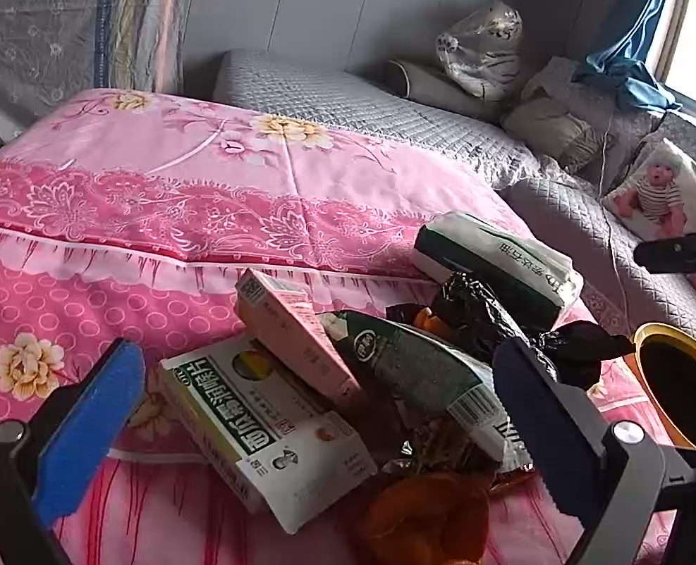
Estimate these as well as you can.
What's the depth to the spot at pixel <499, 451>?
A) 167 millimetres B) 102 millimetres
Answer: A
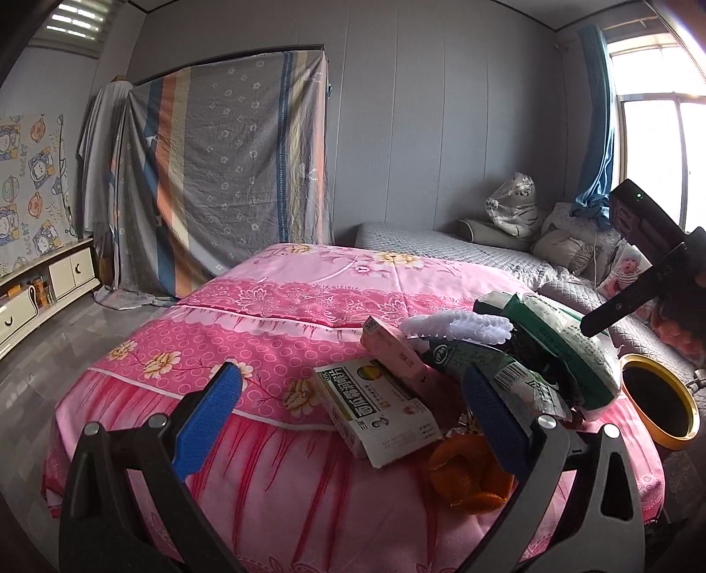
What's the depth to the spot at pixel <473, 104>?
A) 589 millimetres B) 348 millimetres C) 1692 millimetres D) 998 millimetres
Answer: C
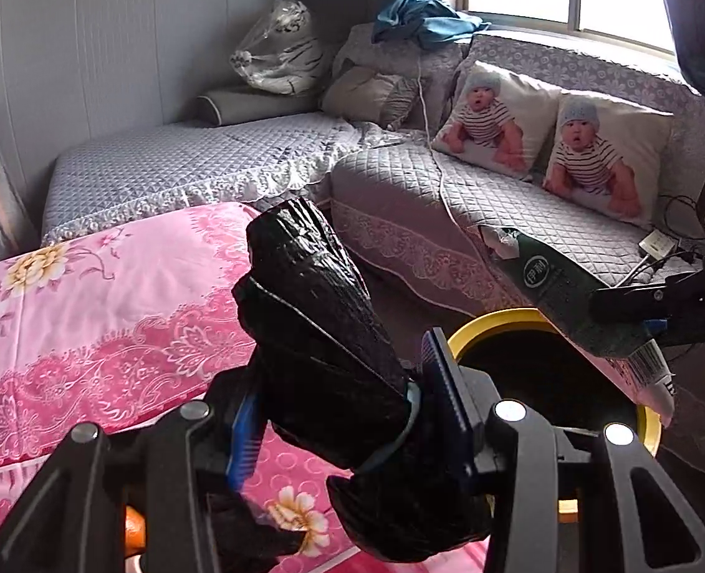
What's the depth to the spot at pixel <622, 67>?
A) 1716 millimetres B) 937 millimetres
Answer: B
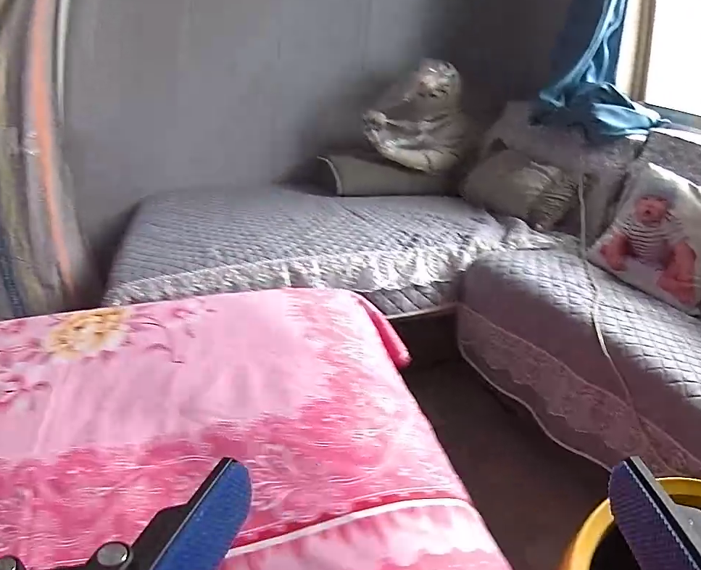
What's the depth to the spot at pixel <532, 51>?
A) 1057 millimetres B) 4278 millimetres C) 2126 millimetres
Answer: C
